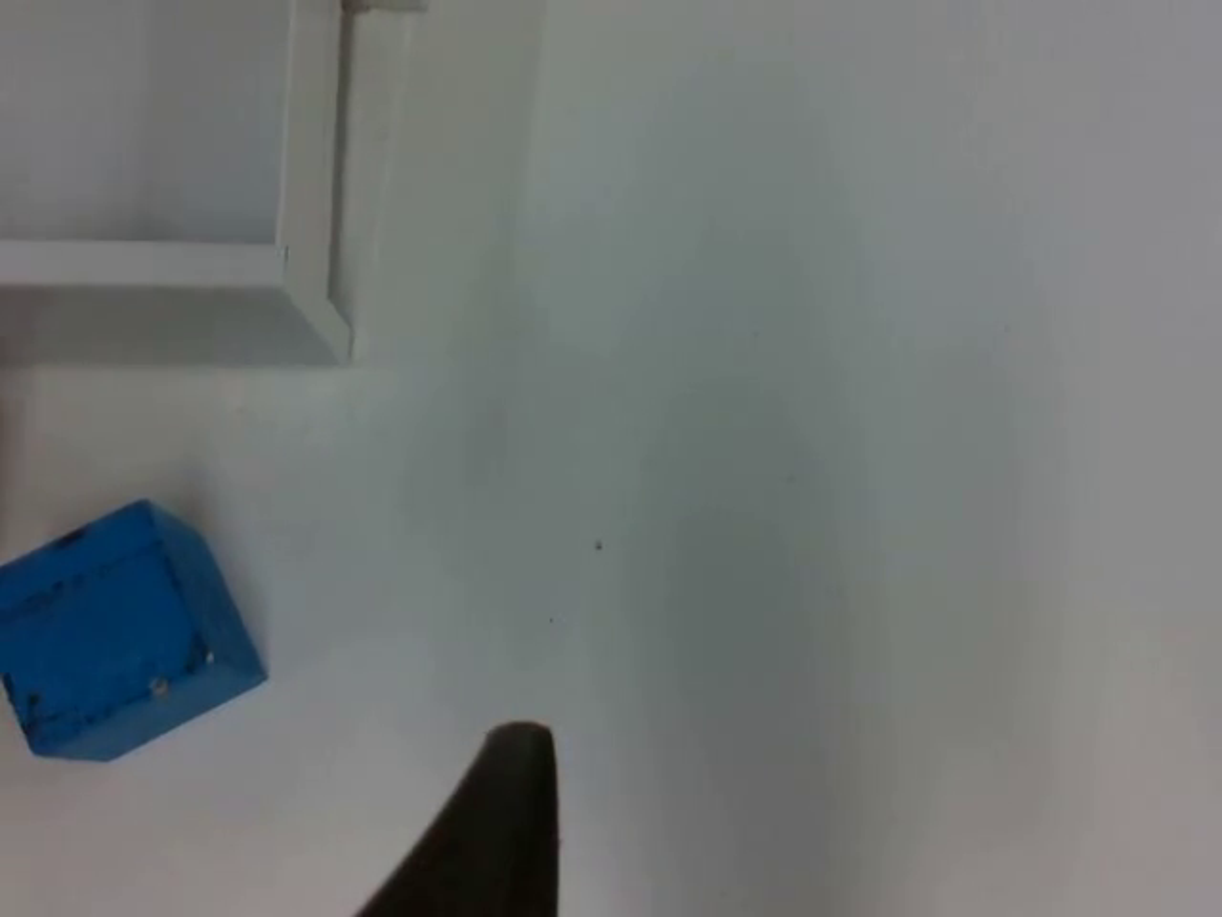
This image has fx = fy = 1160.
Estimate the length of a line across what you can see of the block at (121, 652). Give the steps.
Actual span ≈ 6.3 cm
Opposite edges: (65, 536), (162, 734)
Span in the image = √((162 − 65)² + (734 − 536)²) = 220 px
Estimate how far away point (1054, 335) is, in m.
0.374
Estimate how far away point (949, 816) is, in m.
0.337
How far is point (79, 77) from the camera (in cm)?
39.3
